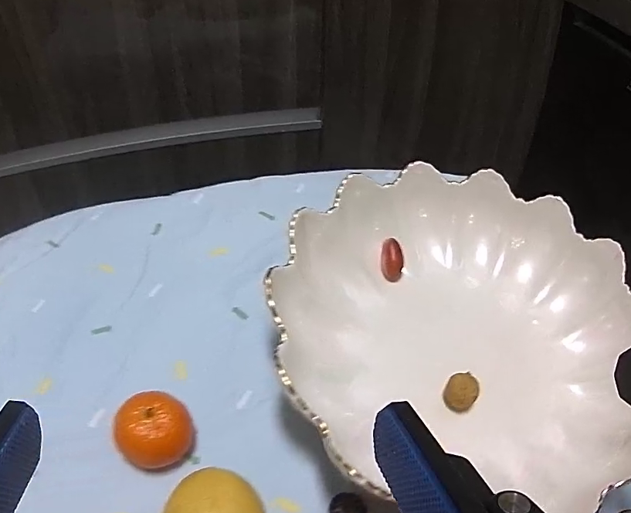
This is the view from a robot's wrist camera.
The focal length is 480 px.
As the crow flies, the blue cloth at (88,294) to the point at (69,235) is 3.1 inches.
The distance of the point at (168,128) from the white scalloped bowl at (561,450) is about 24.4 inches.
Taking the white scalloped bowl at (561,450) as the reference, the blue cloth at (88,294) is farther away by 2.9 inches.
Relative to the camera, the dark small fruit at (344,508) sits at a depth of 9.4 inches.
